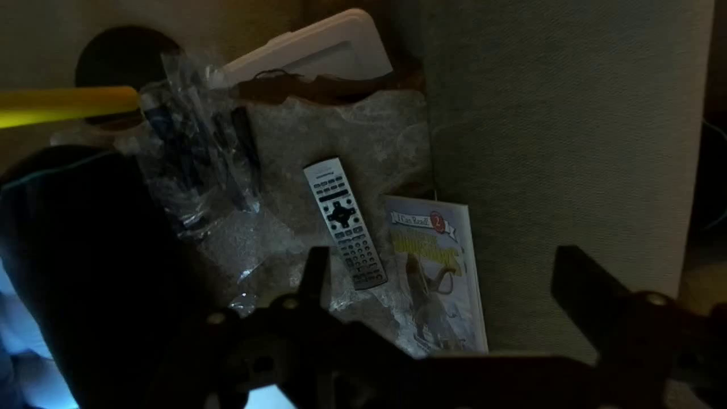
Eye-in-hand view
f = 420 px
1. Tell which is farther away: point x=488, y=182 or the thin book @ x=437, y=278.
thin book @ x=437, y=278
